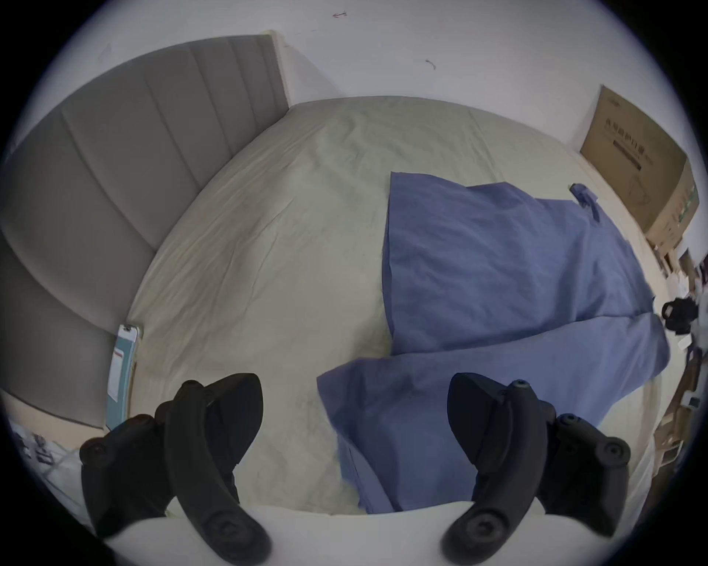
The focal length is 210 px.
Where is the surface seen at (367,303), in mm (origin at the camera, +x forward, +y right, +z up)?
(195, 12, -18)

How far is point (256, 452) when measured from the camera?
0.132 metres

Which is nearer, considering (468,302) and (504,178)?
(468,302)

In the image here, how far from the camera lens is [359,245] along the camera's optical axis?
22.7 centimetres

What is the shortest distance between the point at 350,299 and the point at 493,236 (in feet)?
0.645

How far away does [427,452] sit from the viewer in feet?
0.408

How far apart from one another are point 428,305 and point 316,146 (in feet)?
1.231

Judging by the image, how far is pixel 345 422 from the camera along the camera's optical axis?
0.143m

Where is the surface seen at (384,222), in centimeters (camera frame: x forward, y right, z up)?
(24.2, 3.6, 7.4)

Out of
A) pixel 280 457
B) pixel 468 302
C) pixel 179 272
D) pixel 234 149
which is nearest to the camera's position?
pixel 280 457

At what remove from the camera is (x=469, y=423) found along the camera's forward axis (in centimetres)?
6.8

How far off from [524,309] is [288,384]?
24.9cm

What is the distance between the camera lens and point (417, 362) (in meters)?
0.159

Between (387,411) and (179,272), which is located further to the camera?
(179,272)

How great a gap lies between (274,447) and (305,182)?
339 mm

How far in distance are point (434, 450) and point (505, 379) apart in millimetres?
89

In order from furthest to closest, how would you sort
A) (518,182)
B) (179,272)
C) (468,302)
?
1. (518,182)
2. (179,272)
3. (468,302)

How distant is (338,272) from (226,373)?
0.154 meters

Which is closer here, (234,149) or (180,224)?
(180,224)

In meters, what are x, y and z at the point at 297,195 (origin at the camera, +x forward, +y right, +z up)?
(0.280, -0.082, 0.128)

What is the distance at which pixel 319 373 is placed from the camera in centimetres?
16.7

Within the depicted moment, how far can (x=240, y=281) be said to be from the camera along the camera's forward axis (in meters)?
0.216

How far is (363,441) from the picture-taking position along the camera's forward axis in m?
0.135
